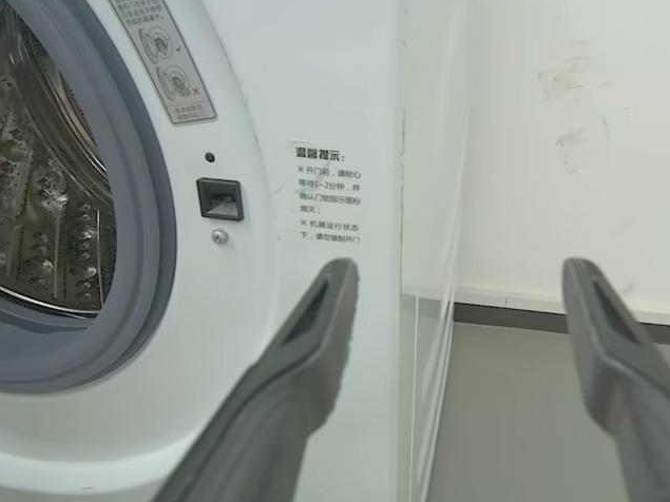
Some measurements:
- Tell me the distance between the camera and pixel [540, 412].
- 761 mm.
- Which is nearer in depth, pixel [151, 35] or pixel [525, 416]?
- Pixel [151, 35].
- From this vantage point, how far off is pixel [506, 387]?
- 815 mm.
- Which is closer to where the photo was taken from, pixel [147, 56] or pixel [663, 57]?
- Pixel [147, 56].
- Estimate the camera's range to pixel [225, 214].
- 298 mm.
